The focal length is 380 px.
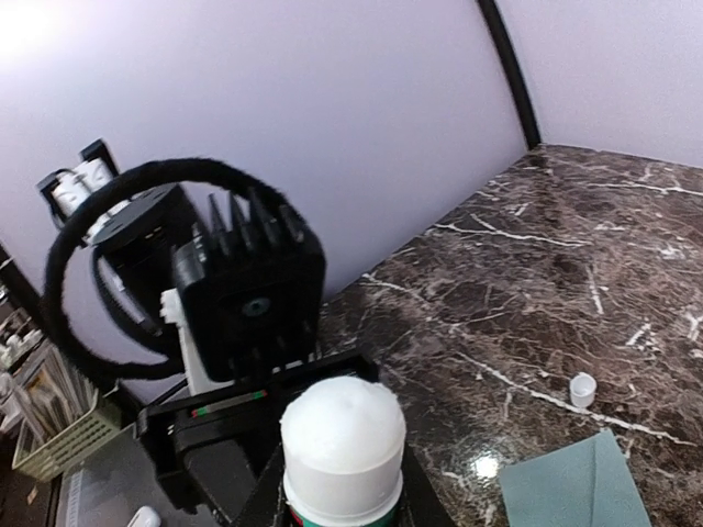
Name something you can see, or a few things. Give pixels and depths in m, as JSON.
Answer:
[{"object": "small white cap", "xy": [582, 389], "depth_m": 0.279}]

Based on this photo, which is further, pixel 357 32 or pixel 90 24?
pixel 357 32

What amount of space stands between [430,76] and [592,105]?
33.7cm

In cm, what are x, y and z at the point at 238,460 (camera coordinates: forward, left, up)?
(10.8, 3.3, -6.4)

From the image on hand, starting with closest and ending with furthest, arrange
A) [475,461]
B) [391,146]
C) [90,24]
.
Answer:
[475,461] < [90,24] < [391,146]

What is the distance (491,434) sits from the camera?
12.35 inches

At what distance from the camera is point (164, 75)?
18.15 inches

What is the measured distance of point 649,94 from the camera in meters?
0.46

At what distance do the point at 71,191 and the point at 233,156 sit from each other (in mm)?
276

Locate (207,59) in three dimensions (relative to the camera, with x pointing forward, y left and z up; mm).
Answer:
(479, 200, 304)

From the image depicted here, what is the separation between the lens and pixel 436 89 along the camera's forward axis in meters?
0.65

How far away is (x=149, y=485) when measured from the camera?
0.43 meters

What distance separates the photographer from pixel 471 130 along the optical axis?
714 millimetres

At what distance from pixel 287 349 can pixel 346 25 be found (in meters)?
0.61

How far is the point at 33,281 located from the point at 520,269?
0.73 m

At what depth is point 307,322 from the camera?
0.10m

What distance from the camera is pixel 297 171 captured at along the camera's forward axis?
59.2cm

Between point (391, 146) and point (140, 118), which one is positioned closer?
point (140, 118)
